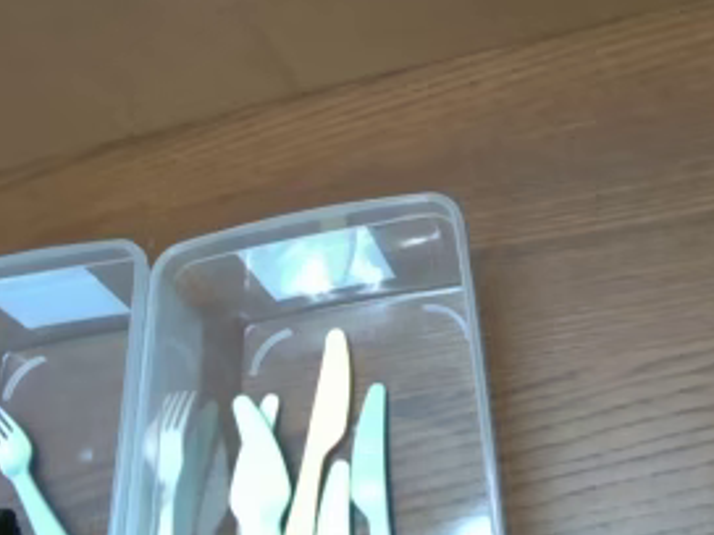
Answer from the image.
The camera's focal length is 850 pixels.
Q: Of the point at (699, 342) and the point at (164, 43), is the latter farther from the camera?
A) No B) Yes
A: B
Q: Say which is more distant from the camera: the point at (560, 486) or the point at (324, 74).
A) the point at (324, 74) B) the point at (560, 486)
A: A
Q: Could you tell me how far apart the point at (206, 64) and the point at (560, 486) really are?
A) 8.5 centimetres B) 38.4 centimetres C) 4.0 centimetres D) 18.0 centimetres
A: B
